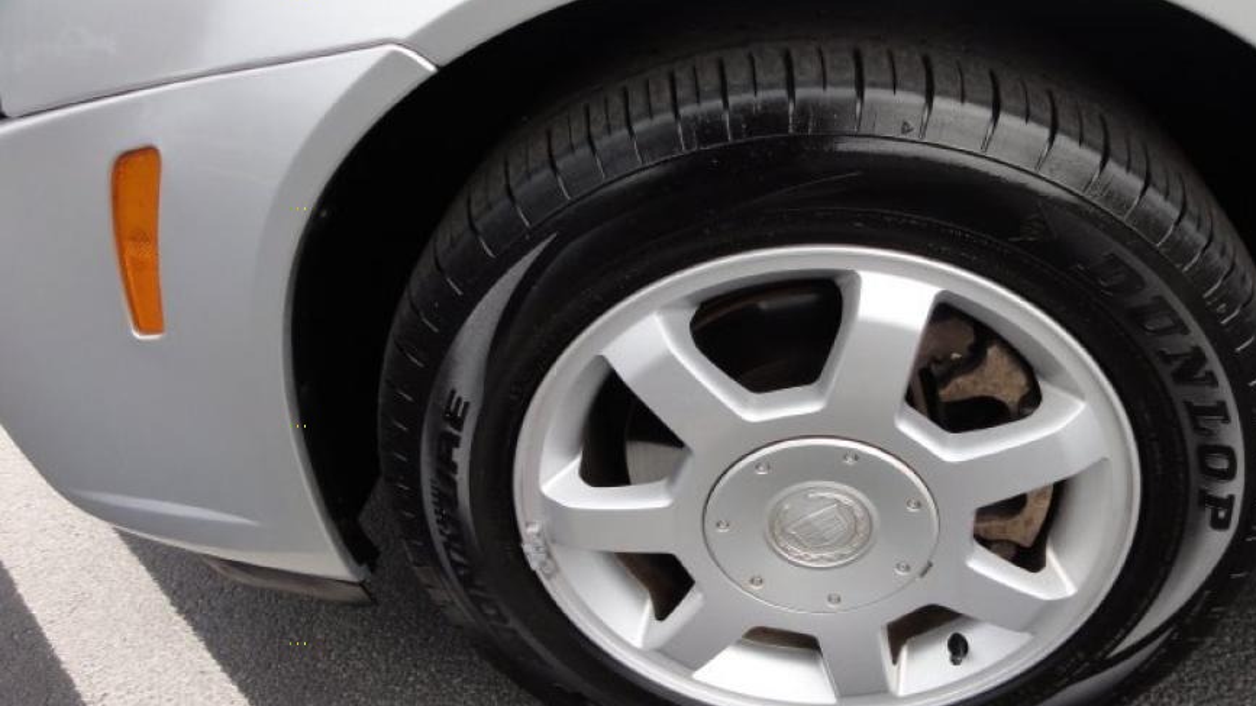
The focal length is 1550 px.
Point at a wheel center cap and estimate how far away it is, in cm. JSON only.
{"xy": [820, 525], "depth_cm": 114.1}
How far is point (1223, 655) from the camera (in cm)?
137.4
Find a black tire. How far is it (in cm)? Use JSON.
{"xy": [842, 184], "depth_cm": 100.9}
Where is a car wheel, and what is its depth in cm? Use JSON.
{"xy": [835, 409], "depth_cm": 108.0}
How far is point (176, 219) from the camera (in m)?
1.044
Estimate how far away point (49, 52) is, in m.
1.031
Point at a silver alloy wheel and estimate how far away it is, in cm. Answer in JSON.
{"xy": [826, 499], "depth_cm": 112.6}
